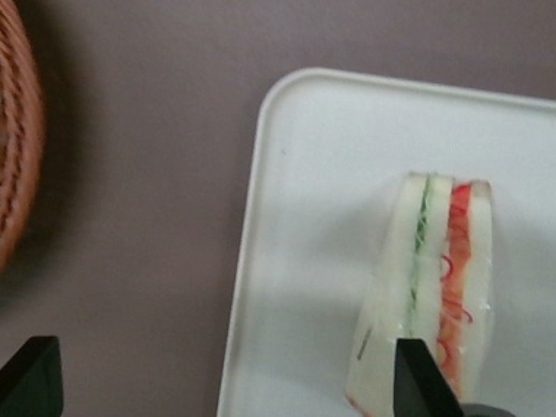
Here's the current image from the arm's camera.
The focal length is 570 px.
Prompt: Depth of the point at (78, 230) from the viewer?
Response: 0.37 metres.

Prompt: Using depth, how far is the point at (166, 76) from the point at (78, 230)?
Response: 0.12 metres.

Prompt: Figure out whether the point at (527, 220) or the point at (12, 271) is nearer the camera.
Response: The point at (527, 220).

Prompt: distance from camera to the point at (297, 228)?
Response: 0.35 metres.

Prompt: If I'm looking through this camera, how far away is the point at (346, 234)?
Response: 0.34 metres.

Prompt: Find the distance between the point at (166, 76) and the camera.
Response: 0.35 metres.

